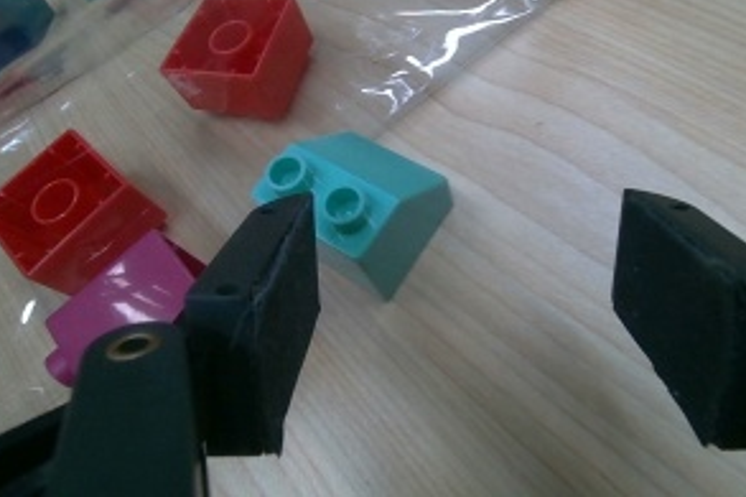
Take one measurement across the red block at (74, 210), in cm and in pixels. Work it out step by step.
Actual size ≈ 3.1 cm
Edges: (16, 261), (118, 173)
Size in the image = √((118 − 16)² + (261 − 173)²) = 135 px
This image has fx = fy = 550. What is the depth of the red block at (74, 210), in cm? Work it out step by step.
Distance from the camera = focal length × actual size ÷ size in the image = 550 × 3.1 ÷ 135 = 12.6 cm
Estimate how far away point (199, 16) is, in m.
0.165
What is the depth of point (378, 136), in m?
0.160
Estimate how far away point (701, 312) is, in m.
0.074
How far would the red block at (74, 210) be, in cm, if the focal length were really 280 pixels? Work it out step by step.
Distance from the camera = focal length × actual size ÷ size in the image = 280 × 3.1 ÷ 135 = 6.4 cm
